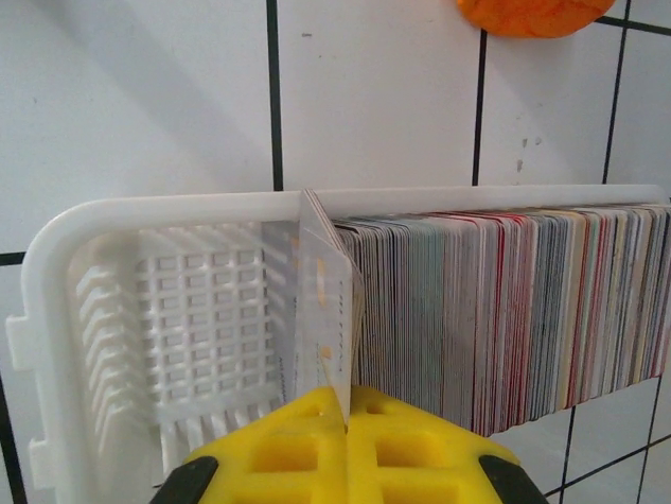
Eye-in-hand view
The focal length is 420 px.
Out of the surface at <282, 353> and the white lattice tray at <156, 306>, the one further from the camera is the surface at <282, 353>.
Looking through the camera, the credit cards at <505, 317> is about 15 centimeters away.
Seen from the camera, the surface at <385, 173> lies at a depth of 18 centimeters.
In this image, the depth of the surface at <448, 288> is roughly 13 centimeters.
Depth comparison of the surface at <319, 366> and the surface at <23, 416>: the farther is the surface at <23, 416>.
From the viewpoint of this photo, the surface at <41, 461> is 11 centimeters away.
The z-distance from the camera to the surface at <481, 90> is 20 centimeters.
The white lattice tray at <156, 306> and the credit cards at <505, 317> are 13 centimeters apart.
